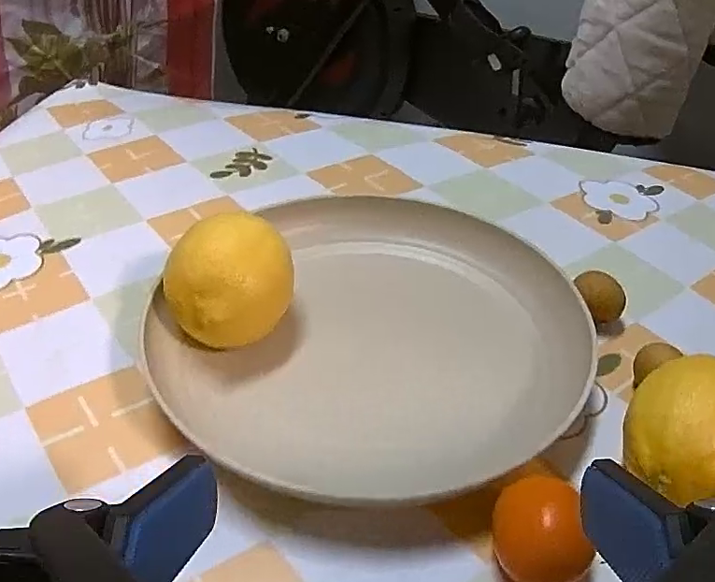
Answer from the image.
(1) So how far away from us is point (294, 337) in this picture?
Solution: 0.316 metres
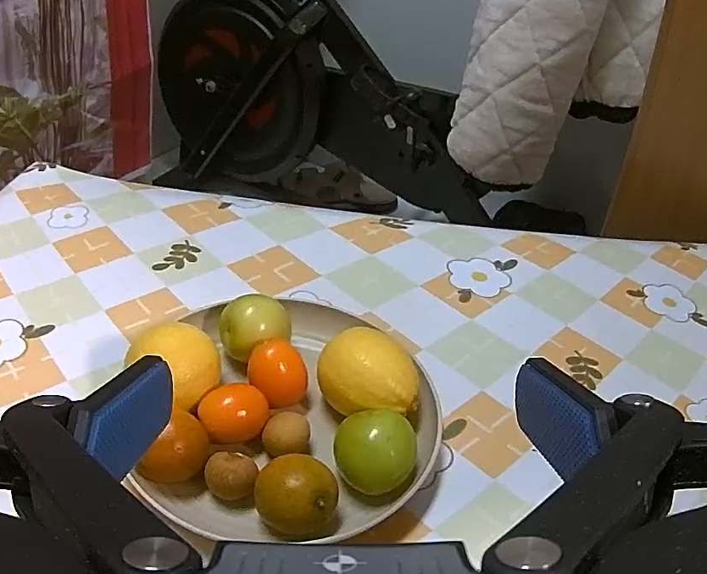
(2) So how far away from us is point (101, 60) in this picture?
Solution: 0.995 metres
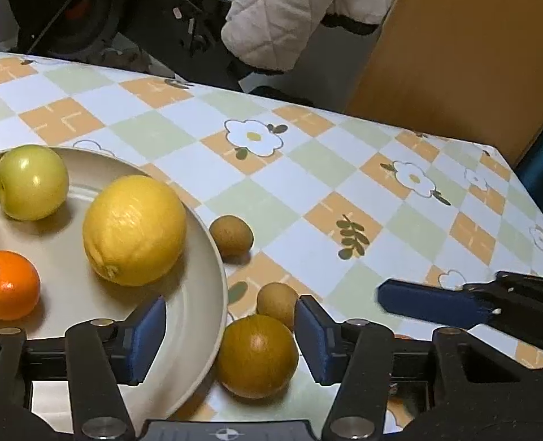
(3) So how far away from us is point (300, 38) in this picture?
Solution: 0.729 metres
